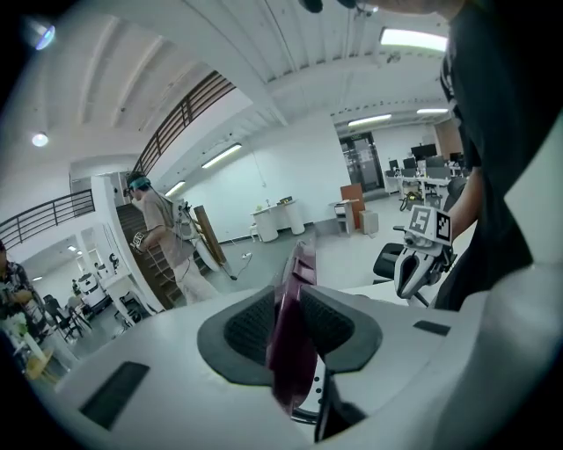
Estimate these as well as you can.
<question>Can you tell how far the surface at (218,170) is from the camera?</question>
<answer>Estimated at 335.5cm.</answer>
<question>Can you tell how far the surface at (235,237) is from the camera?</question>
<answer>Estimated at 389.9cm.</answer>
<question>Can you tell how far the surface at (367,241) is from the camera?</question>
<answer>Estimated at 212.2cm.</answer>
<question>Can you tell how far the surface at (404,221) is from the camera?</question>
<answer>Estimated at 223.7cm.</answer>
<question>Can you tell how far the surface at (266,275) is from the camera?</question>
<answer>Estimated at 181.0cm.</answer>
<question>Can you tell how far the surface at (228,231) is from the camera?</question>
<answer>Estimated at 390.0cm.</answer>
